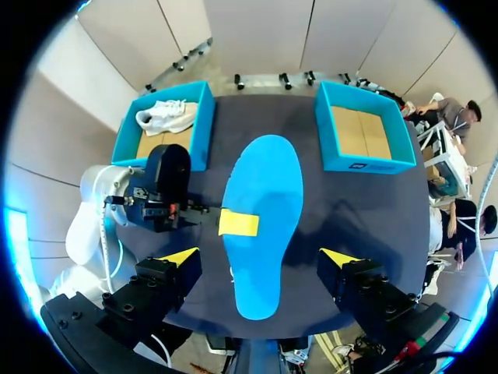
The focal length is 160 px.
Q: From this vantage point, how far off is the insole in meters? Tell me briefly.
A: Roughly 0.174 meters.
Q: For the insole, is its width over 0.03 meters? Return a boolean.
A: True
